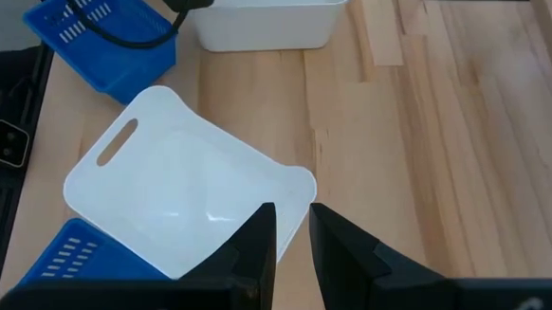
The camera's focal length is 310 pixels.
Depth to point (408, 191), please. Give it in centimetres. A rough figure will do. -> 36 cm
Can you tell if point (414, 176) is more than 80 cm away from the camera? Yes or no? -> no
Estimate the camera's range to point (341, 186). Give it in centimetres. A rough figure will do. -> 36 cm
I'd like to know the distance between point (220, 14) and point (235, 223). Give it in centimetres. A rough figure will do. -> 24 cm
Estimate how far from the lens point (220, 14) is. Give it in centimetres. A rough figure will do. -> 36 cm
